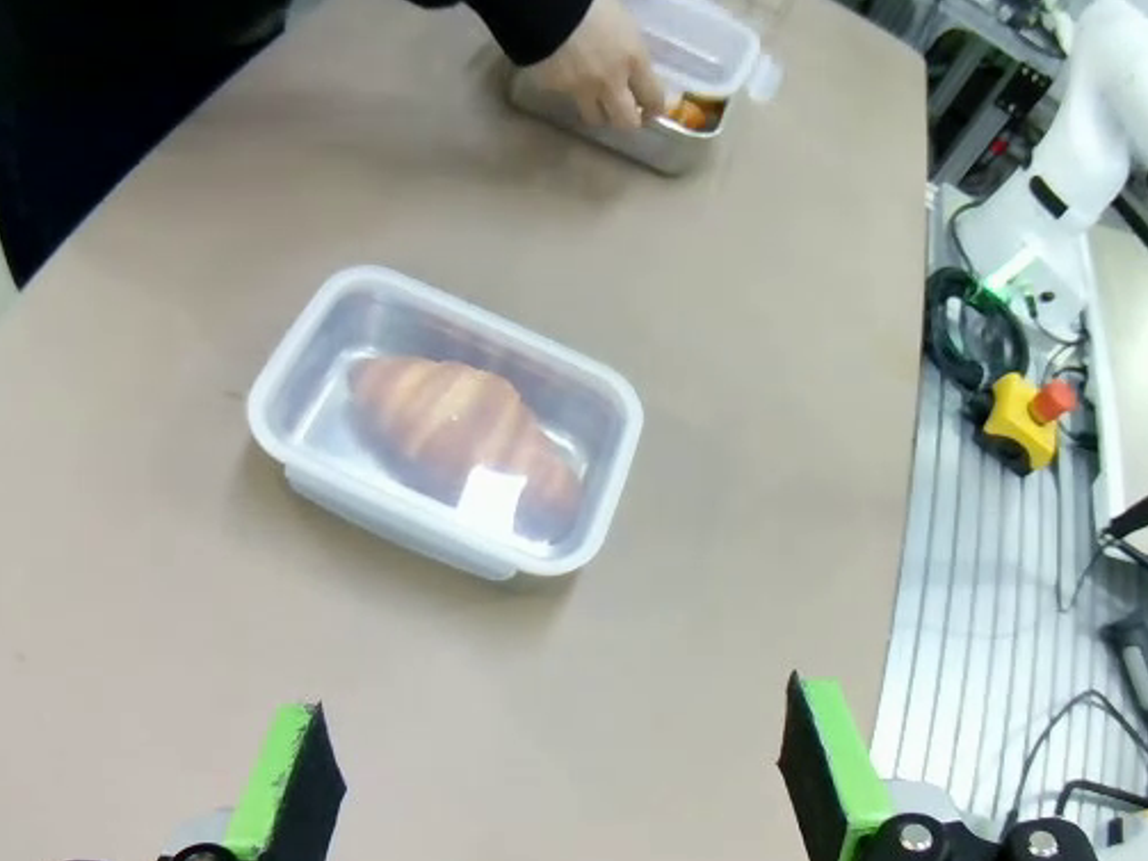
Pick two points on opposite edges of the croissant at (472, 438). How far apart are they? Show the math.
Real size ≈ 14.4 cm
Edges: (349, 386), (580, 484)
Size in pixels = √((580 - 349)² + (484 - 386)²) = 251 px
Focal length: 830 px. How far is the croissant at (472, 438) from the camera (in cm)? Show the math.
Depth = focal length · real size / size in pixels = 830 · 14.4 / 251 = 47.6 cm
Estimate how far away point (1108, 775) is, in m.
0.651
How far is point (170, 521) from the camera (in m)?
0.413
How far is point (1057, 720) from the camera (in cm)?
66.9
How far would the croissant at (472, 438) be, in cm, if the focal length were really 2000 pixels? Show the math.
Depth = focal length · real size / size in pixels = 2000 · 14.4 / 251 = 114.7 cm
